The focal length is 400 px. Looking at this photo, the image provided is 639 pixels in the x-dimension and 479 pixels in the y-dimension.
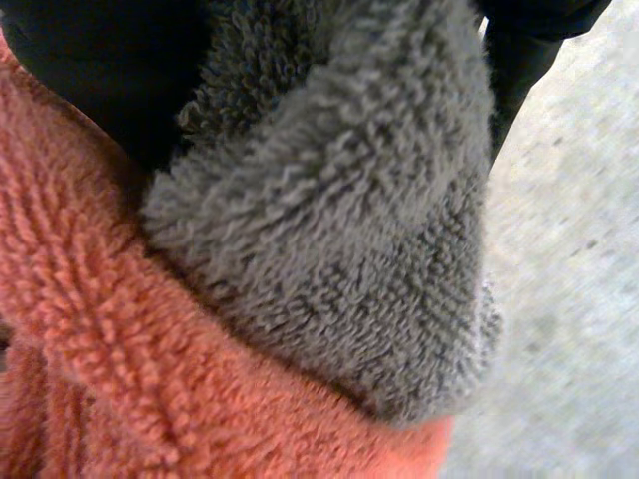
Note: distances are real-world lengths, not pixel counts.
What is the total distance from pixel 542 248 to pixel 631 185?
13.1 cm

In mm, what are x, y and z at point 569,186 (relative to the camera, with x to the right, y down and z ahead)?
(311, -61, 478)

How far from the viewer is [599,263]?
18.09 inches

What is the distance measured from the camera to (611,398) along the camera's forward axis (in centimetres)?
43.7

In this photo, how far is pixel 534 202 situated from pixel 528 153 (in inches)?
2.49

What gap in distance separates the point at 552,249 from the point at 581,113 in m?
0.18

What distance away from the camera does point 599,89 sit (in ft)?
1.61

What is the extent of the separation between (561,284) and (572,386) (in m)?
0.12

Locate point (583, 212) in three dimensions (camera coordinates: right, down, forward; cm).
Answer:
(32.3, -2.9, 47.1)

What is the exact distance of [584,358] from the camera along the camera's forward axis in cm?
44.7

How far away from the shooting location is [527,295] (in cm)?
46.6

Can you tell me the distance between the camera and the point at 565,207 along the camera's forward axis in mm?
475

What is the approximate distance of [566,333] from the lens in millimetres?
453

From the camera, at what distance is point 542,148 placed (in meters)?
0.49
